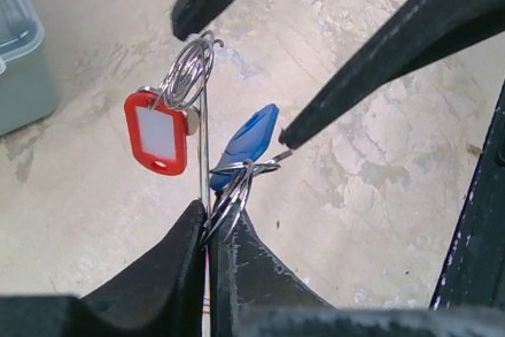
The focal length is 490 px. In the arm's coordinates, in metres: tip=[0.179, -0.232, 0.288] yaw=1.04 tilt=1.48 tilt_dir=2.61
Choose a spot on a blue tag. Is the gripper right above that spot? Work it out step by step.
Blue tag: pixel (248, 145)
Spot straight below the gripper: (217, 204)
Gap right in the picture ≈ 0.009 m
Gap up in the picture ≈ 0.014 m
Picture right, in the arm's axes = (cos(yaw), sin(yaw)) = (cos(1.04), sin(1.04)) = (0.506, 0.862)
Picture up, in the arm's axes = (-sin(yaw), cos(yaw)) = (-0.862, 0.506)
Move = gap right × picture right + gap up × picture up = 0.009 × (0.506, 0.862) + 0.014 × (-0.862, 0.506) = (-0.008, 0.015) m
Goal = tip + move = (0.179, -0.232) + (-0.008, 0.015) = (0.171, -0.217) m
Length of the move = √((-0.008)² + 0.015²) = 0.017 m
Lined up (within 0.02 m)? 0.017 < 0.02, so yes
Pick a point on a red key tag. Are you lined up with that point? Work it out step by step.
Red key tag: pixel (156, 124)
Spot straight below the gripper: (217, 204)
Gap right in the picture ≈ -0.018 m
Gap up in the picture ≈ 0.019 m
Picture right, in the arm's axes = (cos(yaw), sin(yaw)) = (cos(1.04), sin(1.04)) = (0.506, 0.862)
Picture up, in the arm's axes = (-sin(yaw), cos(yaw)) = (-0.862, 0.506)
Move = gap right × picture right + gap up × picture up = -0.018 × (0.506, 0.862) + 0.019 × (-0.862, 0.506) = (-0.025, -0.006) m
Goal = tip + move = (0.179, -0.232) + (-0.025, -0.006) = (0.154, -0.238) m
Length of the move = √((-0.025)² + (-0.006)²) = 0.026 m
Lined up (within 0.02 m)? 0.026 ≥ 0.02, so no
